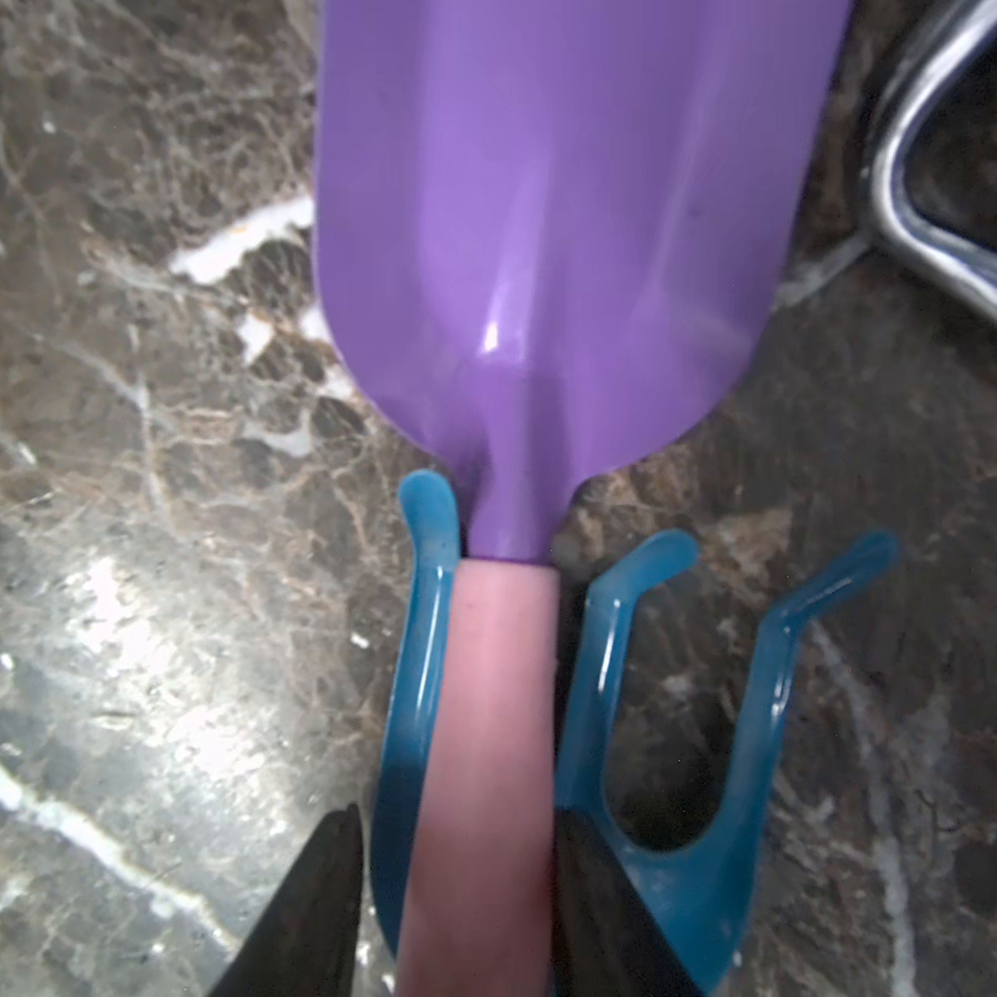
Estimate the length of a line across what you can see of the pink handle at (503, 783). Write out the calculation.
True size ≈ 1.9 cm
Edges: (425, 777), (551, 787)
Apparent size = √((551 − 425)² + (787 − 777)²) = 126 px
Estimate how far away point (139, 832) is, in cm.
10.4
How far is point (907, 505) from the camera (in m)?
0.105
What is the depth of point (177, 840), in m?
0.105
